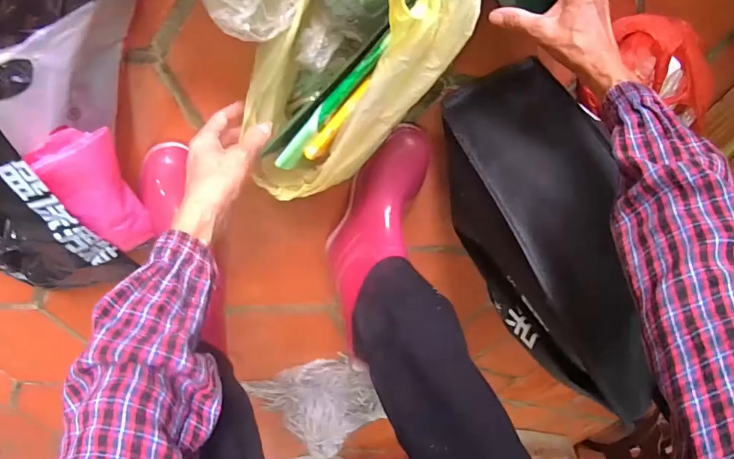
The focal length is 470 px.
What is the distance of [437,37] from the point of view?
0.32 meters

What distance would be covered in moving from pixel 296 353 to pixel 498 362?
515 millimetres

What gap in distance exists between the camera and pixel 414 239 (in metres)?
0.67

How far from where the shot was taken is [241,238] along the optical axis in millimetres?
598

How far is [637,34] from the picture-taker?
0.46 metres

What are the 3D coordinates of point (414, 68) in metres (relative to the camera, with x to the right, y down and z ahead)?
(0.037, -0.123, 0.339)

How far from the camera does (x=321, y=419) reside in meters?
0.87

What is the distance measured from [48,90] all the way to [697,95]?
731 mm

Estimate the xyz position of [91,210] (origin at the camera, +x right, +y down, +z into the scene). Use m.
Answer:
(-0.268, -0.024, 0.396)

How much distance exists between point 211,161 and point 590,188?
34.7 centimetres

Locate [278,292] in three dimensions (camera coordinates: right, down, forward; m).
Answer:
(-0.131, 0.093, 0.678)

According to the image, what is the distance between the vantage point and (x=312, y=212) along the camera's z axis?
588 mm

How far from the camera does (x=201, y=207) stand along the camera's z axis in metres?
0.34

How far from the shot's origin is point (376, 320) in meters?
0.43

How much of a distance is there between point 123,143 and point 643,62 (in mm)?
612

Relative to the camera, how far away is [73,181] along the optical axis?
1.199ft
